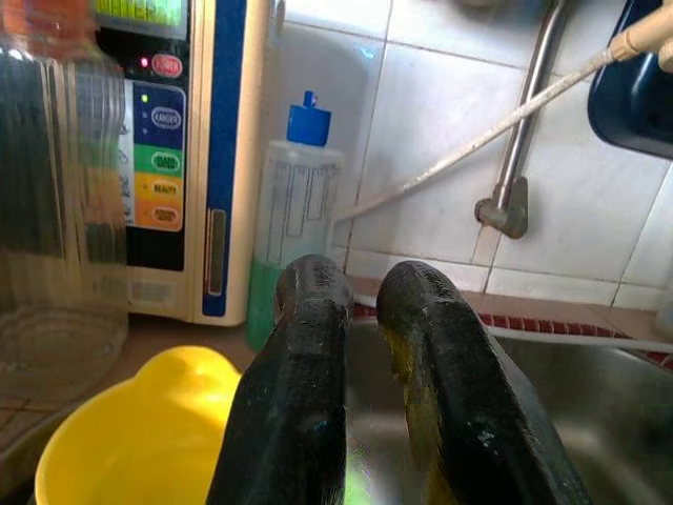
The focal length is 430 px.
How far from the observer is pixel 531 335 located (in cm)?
48.0

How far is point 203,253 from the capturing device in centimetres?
31.7

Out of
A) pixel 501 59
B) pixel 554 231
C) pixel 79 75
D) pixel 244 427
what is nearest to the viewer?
pixel 244 427

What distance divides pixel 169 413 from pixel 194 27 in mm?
233

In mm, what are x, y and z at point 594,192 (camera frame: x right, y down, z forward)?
(324, -73, 534)

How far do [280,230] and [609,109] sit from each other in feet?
1.36

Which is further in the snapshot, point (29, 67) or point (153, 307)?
point (153, 307)

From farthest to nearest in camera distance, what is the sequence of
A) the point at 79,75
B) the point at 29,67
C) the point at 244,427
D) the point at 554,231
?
the point at 554,231 → the point at 79,75 → the point at 29,67 → the point at 244,427

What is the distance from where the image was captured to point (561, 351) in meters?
0.49

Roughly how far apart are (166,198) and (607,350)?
19.66 inches

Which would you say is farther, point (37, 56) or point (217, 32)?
point (217, 32)

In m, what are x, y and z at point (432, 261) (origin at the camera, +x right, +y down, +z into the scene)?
(0.118, 0.015, 0.539)

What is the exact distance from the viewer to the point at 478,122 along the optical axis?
487 mm

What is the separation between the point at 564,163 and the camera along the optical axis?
51.7 cm

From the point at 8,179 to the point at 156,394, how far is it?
140mm

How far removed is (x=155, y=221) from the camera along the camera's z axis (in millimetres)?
305

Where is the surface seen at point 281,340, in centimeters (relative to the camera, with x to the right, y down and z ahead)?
(-1.0, 1.4, 6.7)

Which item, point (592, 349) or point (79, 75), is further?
point (592, 349)

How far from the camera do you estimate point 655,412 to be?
18.25 inches

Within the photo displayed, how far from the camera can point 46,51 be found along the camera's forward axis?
0.22 m

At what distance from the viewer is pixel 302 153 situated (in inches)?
11.71

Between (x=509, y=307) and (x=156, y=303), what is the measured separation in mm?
414

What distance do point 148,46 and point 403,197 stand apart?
12.52 inches
